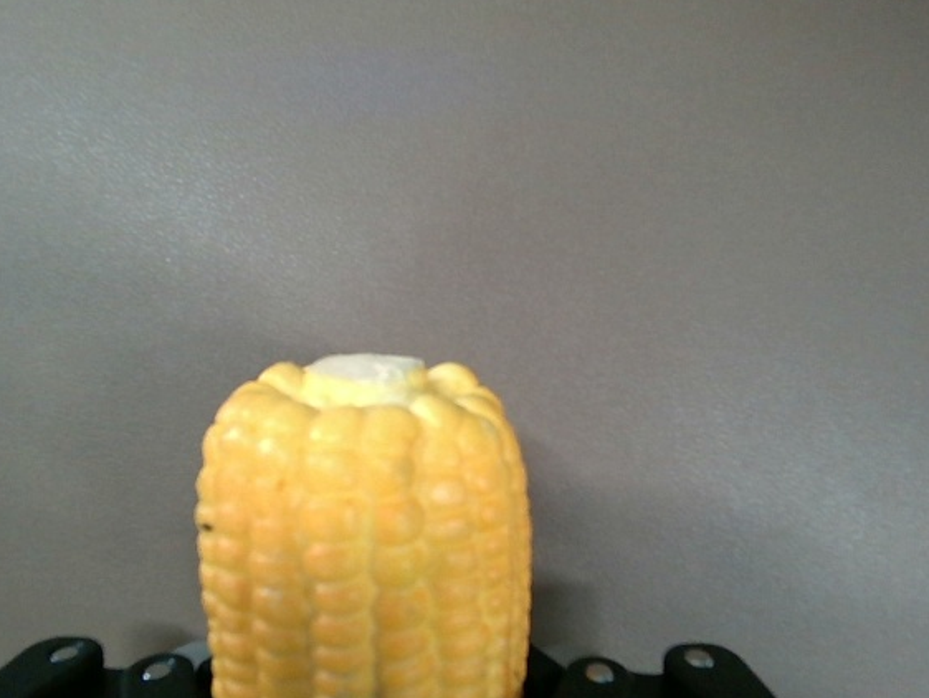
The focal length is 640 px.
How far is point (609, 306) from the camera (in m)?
0.15
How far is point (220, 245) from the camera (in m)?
0.14
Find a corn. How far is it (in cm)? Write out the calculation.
Position in the image: (362, 513)
Endpoints: (200, 563), (529, 563)
Apparent span = 529 - 200 = 329 px
Actual span: about 5.5 cm
Depth = focal length * actual span / apparent span = 640 * 5.5 / 329 = 10.7 cm
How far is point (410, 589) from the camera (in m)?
0.10
